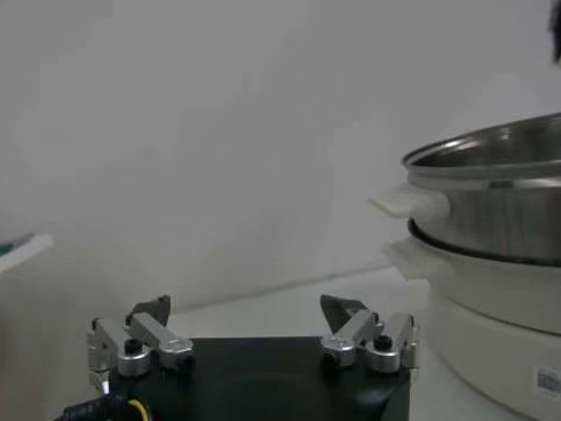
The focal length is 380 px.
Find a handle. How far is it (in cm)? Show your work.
Location: (408, 200)
Edge pixels: (374, 198), (449, 206)
Apparent size = sqrt((449 - 374)^2 + (206 - 198)^2) = 75 px
Physical size: about 7.1 cm
Distance = focal length * physical size / apparent size = 380 * 7.1 / 75 = 36.0 cm
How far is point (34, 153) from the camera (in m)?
0.669
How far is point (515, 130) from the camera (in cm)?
45.2
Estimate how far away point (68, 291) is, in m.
0.722
